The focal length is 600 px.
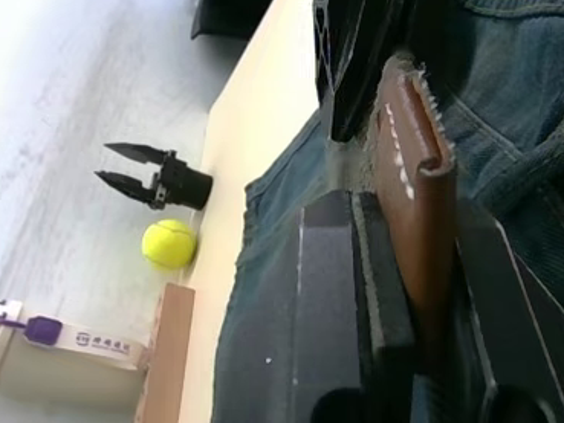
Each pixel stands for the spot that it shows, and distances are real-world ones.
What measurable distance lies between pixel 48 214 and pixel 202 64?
1.215ft

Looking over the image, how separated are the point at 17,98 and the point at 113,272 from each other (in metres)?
0.296

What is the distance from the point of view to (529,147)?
17.2cm

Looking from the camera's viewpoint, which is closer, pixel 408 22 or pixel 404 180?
pixel 404 180

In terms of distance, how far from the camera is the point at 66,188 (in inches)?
31.26

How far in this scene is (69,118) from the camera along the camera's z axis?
0.856 m

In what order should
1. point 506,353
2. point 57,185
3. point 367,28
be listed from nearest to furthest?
point 506,353 → point 367,28 → point 57,185

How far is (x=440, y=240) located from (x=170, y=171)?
0.716 m

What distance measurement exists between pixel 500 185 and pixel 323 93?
2.65 inches

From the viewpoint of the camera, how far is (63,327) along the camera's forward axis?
603 millimetres

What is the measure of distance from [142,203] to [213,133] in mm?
172

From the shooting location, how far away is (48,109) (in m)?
0.856

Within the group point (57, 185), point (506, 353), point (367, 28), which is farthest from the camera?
point (57, 185)

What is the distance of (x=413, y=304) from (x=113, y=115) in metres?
0.867

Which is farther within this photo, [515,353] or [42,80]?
[42,80]

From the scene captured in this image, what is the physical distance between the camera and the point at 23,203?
0.767m

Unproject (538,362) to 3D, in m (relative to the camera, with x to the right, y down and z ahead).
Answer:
(0.026, 0.016, 0.059)

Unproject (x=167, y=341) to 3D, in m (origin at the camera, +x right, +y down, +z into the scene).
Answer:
(-0.114, 0.130, 0.616)

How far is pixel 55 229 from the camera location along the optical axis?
0.759 m

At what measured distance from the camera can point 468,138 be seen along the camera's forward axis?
0.673 feet

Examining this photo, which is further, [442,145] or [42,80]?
[42,80]

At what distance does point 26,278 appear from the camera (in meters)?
0.712

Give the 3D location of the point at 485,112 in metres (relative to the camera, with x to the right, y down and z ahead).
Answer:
(0.071, -0.035, 0.204)
